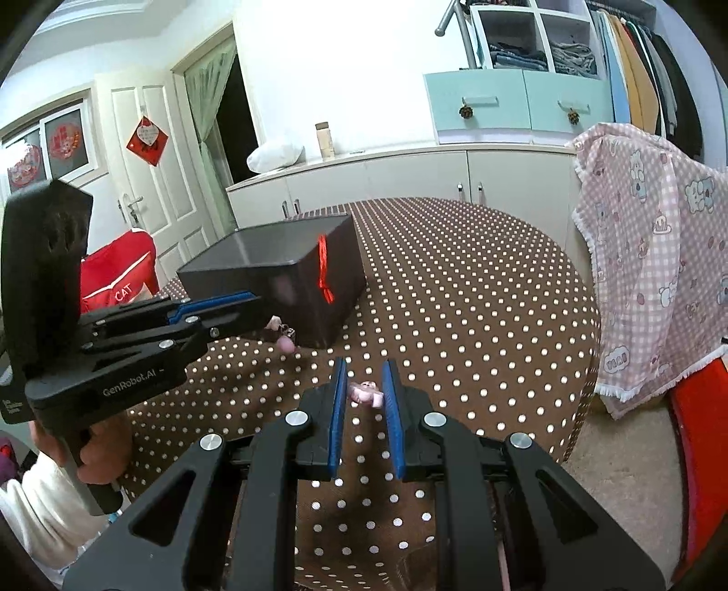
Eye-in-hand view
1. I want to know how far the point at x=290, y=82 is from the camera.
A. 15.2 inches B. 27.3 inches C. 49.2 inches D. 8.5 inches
C. 49.2 inches
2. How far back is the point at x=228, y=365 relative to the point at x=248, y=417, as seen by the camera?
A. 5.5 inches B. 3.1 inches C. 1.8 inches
C. 1.8 inches
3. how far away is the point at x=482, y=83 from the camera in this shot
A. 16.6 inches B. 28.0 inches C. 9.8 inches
B. 28.0 inches
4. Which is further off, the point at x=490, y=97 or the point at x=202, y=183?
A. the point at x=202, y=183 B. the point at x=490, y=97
A. the point at x=202, y=183
